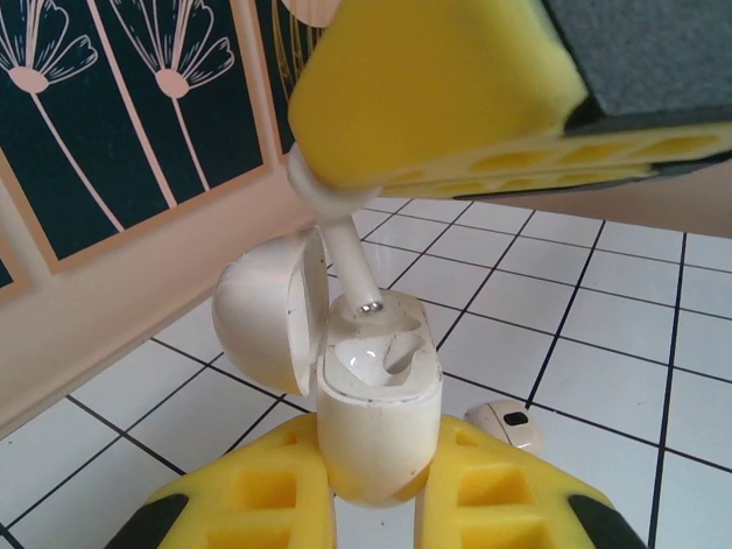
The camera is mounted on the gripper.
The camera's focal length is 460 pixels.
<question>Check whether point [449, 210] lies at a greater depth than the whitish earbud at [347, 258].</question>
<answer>Yes.</answer>
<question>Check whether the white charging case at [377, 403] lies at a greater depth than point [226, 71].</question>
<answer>No.</answer>
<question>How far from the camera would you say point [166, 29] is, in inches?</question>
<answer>About 20.1 in.</answer>
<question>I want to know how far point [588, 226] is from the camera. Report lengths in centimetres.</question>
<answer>About 66.0 cm.</answer>
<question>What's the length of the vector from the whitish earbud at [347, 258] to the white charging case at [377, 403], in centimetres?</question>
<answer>About 2.4 cm.</answer>
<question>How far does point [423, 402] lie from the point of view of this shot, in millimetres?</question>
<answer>About 67 mm.</answer>
